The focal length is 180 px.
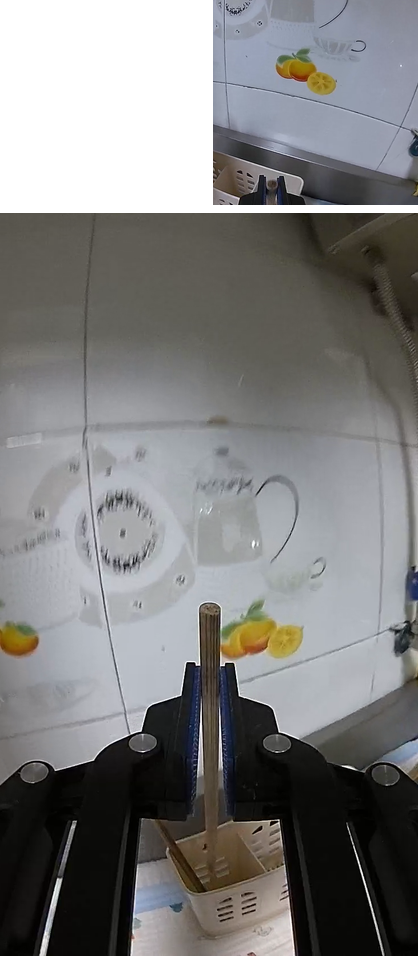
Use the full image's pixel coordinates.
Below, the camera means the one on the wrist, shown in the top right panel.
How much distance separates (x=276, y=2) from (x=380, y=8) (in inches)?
5.97

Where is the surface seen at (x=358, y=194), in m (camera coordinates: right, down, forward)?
(0.102, 0.189, 0.338)

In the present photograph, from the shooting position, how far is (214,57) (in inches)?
11.22

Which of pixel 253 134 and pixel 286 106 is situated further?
pixel 253 134

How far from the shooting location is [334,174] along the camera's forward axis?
1.065ft

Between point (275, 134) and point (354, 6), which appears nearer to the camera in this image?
point (354, 6)

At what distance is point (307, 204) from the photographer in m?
0.34

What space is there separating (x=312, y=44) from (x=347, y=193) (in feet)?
0.98

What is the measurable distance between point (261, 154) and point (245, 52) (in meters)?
0.20

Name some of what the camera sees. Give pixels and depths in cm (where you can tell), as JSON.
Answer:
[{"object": "tiled wall", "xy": [355, 102], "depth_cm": 28.7}, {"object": "white slotted caddy", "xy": [223, 188]}]

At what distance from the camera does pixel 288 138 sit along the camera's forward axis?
1.107 ft

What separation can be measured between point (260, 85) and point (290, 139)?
0.393 ft

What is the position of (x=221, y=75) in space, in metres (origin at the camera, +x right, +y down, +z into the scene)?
(-0.174, -0.058, 0.300)

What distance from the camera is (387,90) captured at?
268mm

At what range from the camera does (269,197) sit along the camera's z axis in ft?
0.34

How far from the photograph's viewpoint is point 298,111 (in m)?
0.31

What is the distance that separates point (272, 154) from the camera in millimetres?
328

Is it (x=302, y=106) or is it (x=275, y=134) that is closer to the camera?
(x=302, y=106)
